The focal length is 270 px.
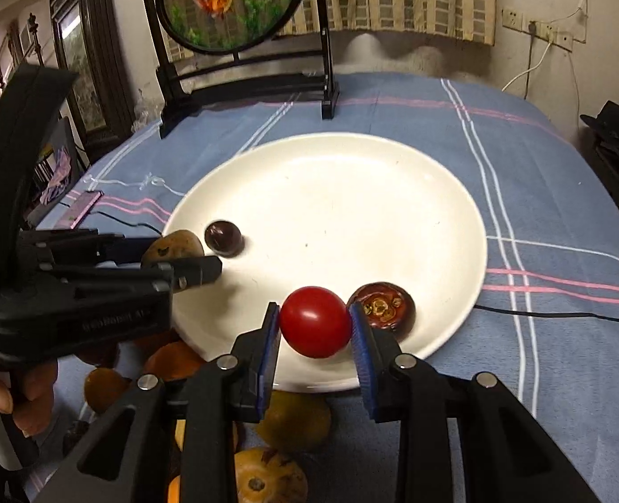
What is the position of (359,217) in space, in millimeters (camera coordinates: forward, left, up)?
(229, -42, 29)

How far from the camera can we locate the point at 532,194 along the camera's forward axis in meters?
0.21

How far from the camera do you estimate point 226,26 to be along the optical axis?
0.35 m

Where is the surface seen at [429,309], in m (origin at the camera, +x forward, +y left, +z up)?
(0.160, -0.076, -0.037)

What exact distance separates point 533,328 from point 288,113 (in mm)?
457

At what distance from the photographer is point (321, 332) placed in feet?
0.34

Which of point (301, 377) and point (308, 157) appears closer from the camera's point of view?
point (301, 377)

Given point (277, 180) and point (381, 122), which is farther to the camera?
point (381, 122)

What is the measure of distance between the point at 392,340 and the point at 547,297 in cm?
16.2

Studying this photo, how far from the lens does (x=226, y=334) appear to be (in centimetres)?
16.8

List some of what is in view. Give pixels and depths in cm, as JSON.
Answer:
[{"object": "glossy red tomato", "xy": [315, 321], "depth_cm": 10.5}, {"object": "small dark purple fruit", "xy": [223, 235], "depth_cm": 20.4}, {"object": "halved dark fruit", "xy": [383, 306], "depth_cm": 14.8}]

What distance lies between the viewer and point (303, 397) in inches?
4.72

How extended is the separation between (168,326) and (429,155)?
300 millimetres

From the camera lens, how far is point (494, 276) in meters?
0.17

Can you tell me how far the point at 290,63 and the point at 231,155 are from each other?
879mm

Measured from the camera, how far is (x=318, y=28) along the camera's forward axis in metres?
0.71

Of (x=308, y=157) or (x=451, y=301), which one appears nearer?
(x=451, y=301)

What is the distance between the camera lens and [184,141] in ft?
1.35
